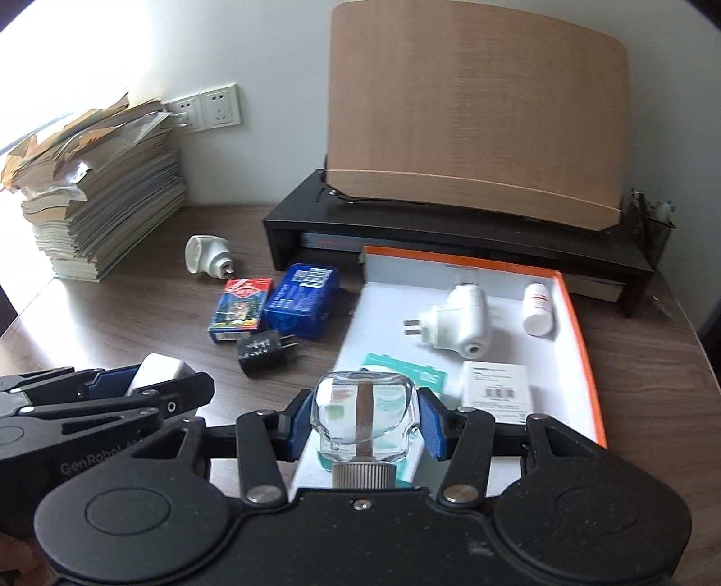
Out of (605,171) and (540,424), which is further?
(605,171)

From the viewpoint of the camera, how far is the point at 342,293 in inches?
15.62

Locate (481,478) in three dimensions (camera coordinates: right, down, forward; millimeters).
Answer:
(25, 33, 60)

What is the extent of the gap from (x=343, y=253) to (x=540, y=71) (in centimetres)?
36.1

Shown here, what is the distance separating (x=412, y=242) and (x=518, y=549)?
40.1cm

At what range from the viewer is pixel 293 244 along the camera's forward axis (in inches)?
17.76

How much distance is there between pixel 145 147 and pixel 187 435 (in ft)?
2.19

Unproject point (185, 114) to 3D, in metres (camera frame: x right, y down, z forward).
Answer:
(-0.350, -0.398, 0.511)

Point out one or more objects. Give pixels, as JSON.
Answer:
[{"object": "small clear glass bottle", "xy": [362, 416]}]

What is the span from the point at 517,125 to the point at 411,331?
0.28m

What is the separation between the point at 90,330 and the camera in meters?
0.37

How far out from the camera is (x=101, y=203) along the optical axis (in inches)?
16.76

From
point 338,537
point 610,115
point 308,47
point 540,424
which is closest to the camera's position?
point 338,537

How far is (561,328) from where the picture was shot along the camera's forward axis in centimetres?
30.5

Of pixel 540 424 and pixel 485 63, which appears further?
pixel 485 63

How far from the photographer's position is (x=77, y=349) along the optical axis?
0.34 metres

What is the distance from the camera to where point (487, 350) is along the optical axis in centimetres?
28.7

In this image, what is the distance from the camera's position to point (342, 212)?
0.39 meters
